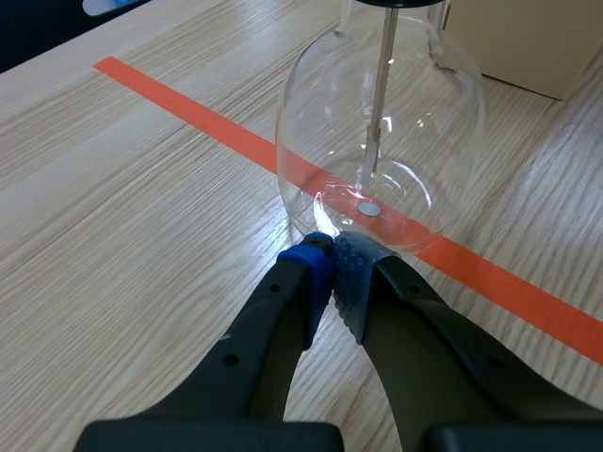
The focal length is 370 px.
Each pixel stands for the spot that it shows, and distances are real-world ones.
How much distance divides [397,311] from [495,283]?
0.112 m

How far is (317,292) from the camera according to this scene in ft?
0.375

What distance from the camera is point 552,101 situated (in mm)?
254

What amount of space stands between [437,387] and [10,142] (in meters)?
0.322

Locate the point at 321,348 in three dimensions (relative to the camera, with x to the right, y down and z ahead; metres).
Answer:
(0.008, 0.052, 0.167)

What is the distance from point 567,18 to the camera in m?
0.225

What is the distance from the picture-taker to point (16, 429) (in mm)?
157

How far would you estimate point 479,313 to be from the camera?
17.1 cm

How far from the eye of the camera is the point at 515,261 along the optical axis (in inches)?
7.30

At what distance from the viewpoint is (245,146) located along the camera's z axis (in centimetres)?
24.9

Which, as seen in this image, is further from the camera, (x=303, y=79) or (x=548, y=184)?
(x=548, y=184)

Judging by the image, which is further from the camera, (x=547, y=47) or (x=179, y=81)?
(x=179, y=81)

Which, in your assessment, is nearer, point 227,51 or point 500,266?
point 500,266

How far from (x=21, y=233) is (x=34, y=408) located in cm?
10.8

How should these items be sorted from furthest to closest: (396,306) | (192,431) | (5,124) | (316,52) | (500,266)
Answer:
1. (5,124)
2. (500,266)
3. (316,52)
4. (396,306)
5. (192,431)

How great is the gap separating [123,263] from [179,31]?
254mm

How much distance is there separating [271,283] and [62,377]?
136 mm

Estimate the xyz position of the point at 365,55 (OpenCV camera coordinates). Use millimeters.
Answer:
(21, -61, 126)

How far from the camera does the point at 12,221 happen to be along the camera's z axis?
0.223 meters

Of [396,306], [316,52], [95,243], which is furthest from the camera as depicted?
[95,243]

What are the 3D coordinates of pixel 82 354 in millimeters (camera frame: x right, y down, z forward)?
(-105, 57, 173)

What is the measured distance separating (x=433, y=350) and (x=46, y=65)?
396 millimetres

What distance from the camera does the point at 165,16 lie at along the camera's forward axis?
365 mm
